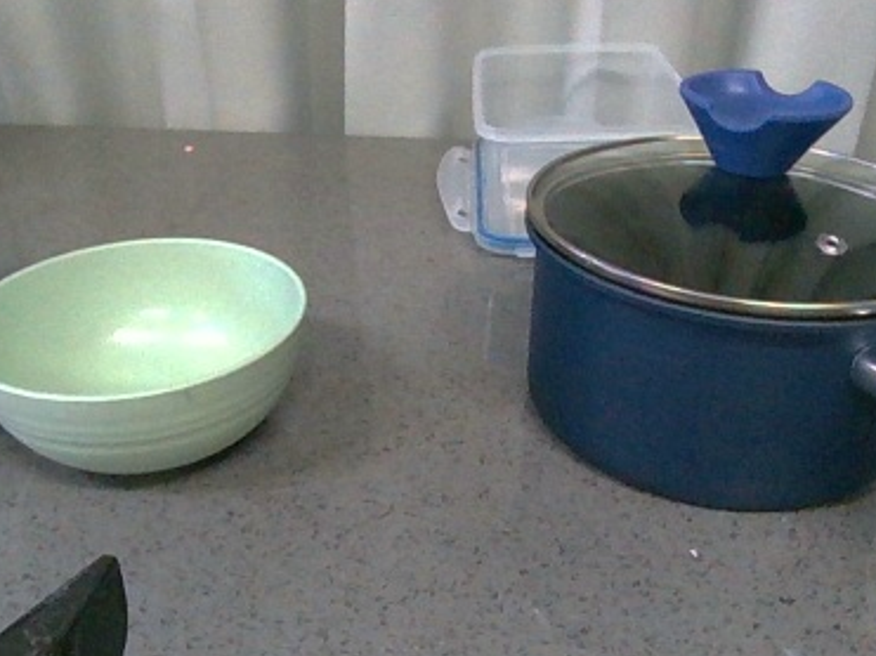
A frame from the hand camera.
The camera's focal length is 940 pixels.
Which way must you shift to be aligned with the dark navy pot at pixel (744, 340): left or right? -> right
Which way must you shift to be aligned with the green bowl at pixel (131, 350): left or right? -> left
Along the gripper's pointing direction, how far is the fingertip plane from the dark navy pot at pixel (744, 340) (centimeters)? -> 19.2
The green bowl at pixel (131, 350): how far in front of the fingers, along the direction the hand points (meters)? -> 0.292
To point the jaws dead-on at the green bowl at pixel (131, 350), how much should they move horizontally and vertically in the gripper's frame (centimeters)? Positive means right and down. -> -13.7, 13.2
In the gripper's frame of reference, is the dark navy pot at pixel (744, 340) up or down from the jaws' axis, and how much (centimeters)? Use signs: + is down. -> 7.3
